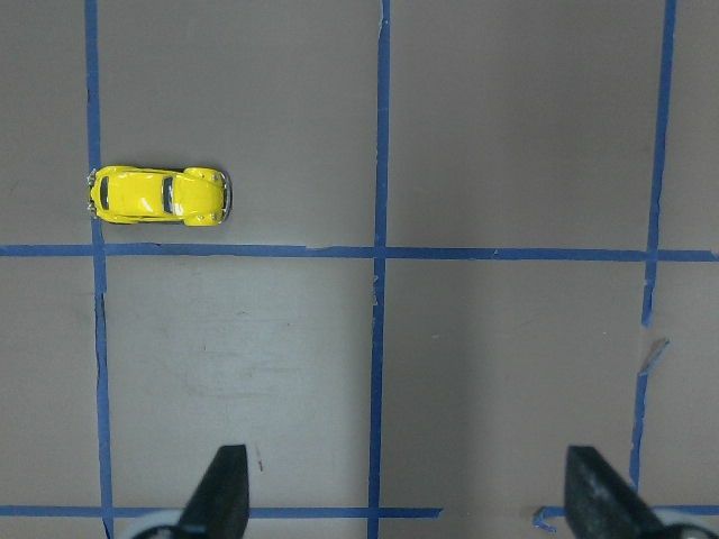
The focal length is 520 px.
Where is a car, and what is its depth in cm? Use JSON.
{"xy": [126, 195], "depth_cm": 41.1}
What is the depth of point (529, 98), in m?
0.446
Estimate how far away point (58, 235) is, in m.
0.449
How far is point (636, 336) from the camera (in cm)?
46.9
